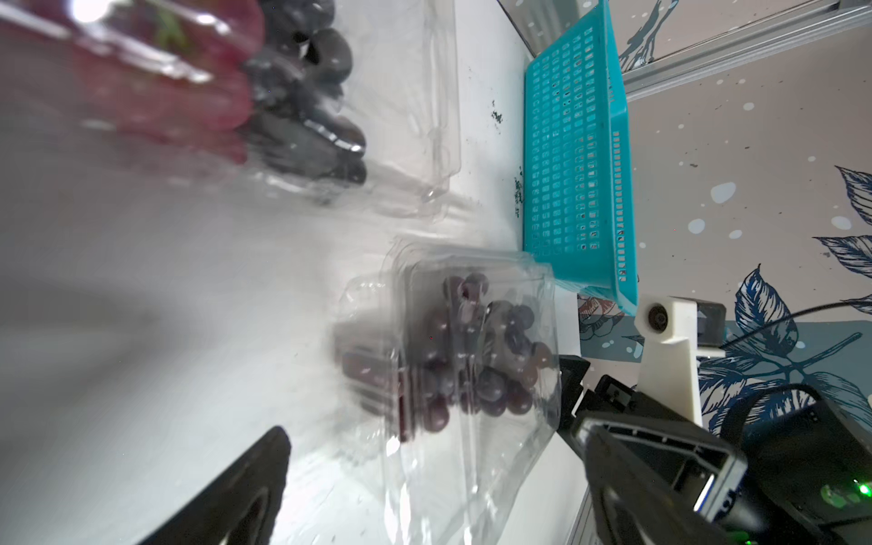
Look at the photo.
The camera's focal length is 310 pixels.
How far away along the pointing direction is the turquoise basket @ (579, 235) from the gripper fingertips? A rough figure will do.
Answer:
25 centimetres
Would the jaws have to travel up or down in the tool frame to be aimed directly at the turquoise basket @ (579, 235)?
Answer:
down
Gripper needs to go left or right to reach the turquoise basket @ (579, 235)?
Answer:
right
